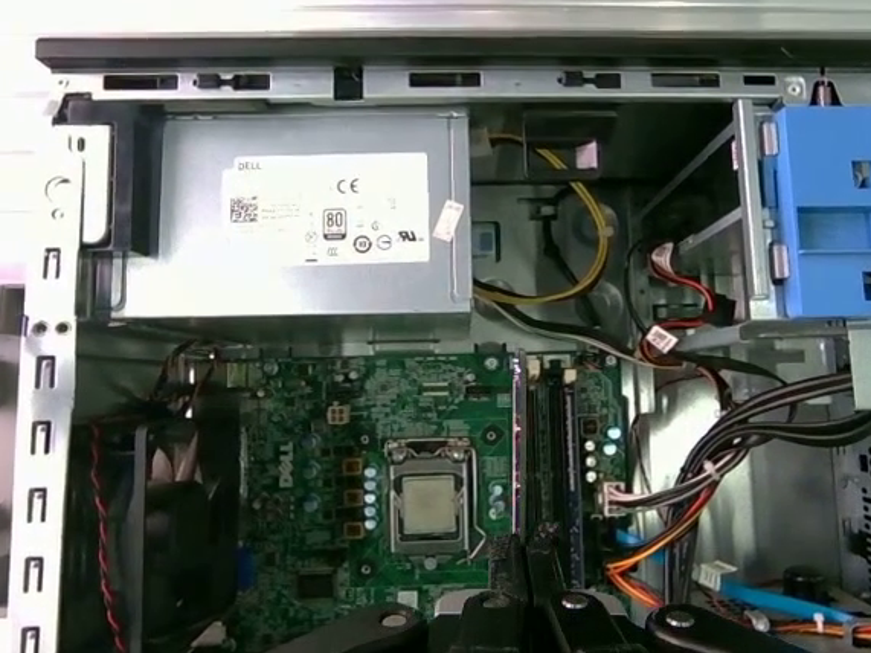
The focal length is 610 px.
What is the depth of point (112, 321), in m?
0.225
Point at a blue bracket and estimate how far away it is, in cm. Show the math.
Position in the image: (832, 193)
Edges: (827, 107), (847, 318)
Span in the image = √((847 - 827)² + (318 - 107)²) = 212 px
True span ≈ 8.1 cm
Distance = focal length · true span / span in the image = 610 · 8.1 / 212 = 23.3 cm
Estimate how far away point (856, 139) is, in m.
0.227
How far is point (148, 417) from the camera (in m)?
0.244
